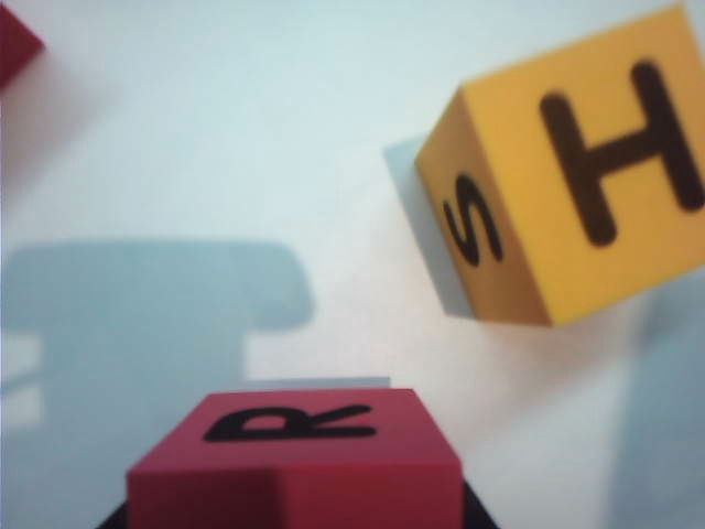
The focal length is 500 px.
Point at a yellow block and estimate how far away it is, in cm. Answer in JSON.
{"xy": [562, 162], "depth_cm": 9.8}
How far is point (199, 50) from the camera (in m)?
0.15
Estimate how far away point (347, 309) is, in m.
0.14
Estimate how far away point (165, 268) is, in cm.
14.2
